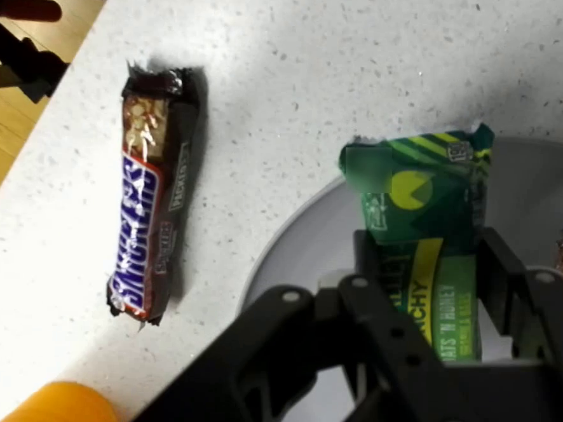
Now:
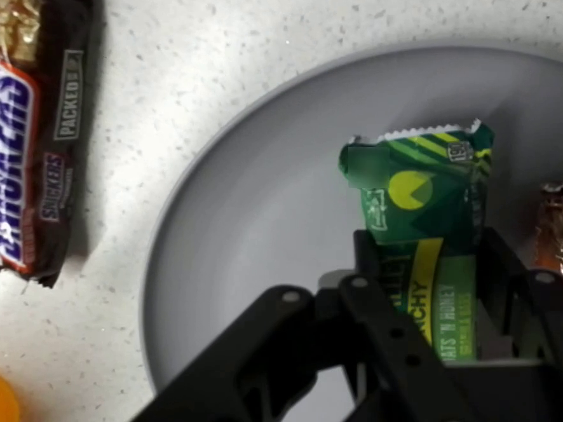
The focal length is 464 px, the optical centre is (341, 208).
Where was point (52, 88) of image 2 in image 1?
[171, 173]
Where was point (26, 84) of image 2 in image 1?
[154, 173]
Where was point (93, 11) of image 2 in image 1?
[199, 108]
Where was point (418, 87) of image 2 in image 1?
hidden
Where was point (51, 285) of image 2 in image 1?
[157, 323]
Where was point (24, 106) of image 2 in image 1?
[152, 190]
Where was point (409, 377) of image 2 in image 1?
on the gripper
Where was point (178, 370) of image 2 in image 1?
hidden
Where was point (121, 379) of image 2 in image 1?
hidden
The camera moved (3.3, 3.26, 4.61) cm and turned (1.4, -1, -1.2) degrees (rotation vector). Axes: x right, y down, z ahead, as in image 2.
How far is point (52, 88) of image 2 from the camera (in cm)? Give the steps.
Match in image 1: (171, 173)
Lens distortion: small
Corrected for the turn = (171, 173) rotated by (-1.4, 1, 1.2) degrees = (181, 181)
Parallax in x = 181 - 52 = 129 px
Pixels from centre = 181 - 341 = -160 px
Depth = (focal length * move right - pixels from centre * move ahead) / parallax = (464 * 3.3 - (-160) * 4.61) / 129 = (1531.2 - (-737.6)) / 129 = 2268.8 / 129 = 17.6 cm
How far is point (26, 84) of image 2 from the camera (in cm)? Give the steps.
Match in image 1: (154, 173)
Lens distortion: small
Corrected for the turn = (154, 173) rotated by (-1.4, 1, 1.2) degrees = (164, 181)
Parallax in x = 164 - 26 = 138 px
Pixels from centre = 164 - 341 = -177 px
Depth = (focal length * move right - pixels from centre * move ahead) / parallax = (464 * 3.3 - (-177) * 4.61) / 138 = (1531.2 - (-815.97)) / 138 = 2347.17 / 138 = 17.0 cm
